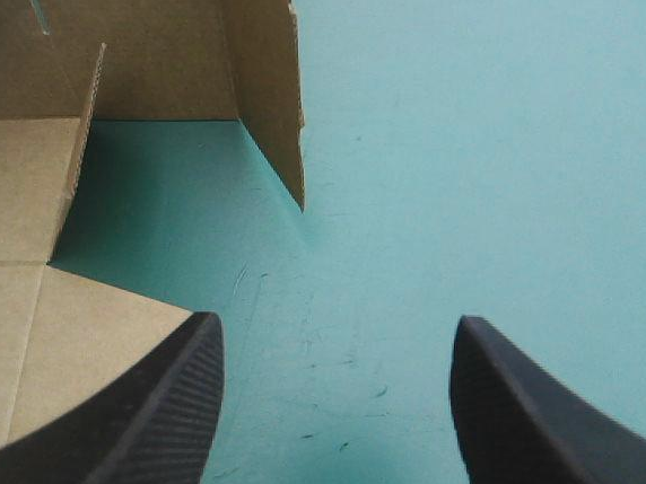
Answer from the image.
Operator: In the actual world, the standing panel at (267, 76) is how far from the spot at (129, 331) (inches)?
Robot: 6.3 in
Operator: distance from camera to the standing panel at (267, 76) (inches)?
Robot: 10.9 in
Operator: I'd like the distance from the camera to the spot at (129, 331). Answer in inches.
Robot: 12.5 in
Operator: Tell me the distance from the camera to the spot at (31, 466). Answer in inches.
Robot: 2.7 in
Operator: depth of the spot at (375, 47) relative to the spot at (382, 425), how much more
Answer in inches.
Robot: 3.3 in
Operator: Looking at this photo, is the spot at (99, 133) farther from the camera than the spot at (255, 469)? True or false?
Robot: True
Operator: Is the spot at (492, 245) at less than 20 in from the camera? True or false?
Robot: True
